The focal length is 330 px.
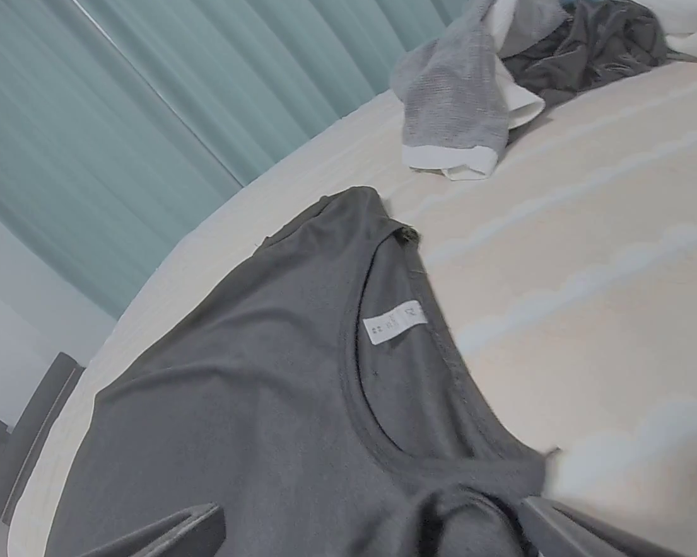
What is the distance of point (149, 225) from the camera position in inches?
70.96

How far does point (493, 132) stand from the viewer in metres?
0.27

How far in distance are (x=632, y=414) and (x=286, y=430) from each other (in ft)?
0.56

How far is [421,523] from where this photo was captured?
0.09 meters

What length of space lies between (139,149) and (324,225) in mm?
1725

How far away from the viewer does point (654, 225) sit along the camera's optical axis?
5.17 inches

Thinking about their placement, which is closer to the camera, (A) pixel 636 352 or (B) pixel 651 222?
(A) pixel 636 352

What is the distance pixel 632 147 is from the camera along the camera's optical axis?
0.18m

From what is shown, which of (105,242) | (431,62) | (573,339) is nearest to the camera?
(573,339)

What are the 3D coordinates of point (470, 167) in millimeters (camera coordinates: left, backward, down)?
(-102, -270, -98)

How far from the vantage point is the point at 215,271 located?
21.96 inches

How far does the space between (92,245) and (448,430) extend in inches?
98.50

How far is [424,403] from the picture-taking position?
13.6 cm

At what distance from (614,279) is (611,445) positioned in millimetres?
80

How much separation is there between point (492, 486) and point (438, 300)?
11.1cm

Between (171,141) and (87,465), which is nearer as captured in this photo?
(87,465)

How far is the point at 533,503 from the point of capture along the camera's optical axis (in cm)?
6.9

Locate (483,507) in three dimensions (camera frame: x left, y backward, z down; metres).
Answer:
(-0.045, -0.086, 0.074)

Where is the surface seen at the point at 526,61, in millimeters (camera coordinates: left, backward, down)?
(-179, -292, -235)

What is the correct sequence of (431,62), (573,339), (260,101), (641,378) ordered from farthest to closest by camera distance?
(260,101)
(431,62)
(573,339)
(641,378)

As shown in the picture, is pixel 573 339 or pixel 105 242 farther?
pixel 105 242

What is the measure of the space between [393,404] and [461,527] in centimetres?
6.6

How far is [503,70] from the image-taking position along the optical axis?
27.1cm
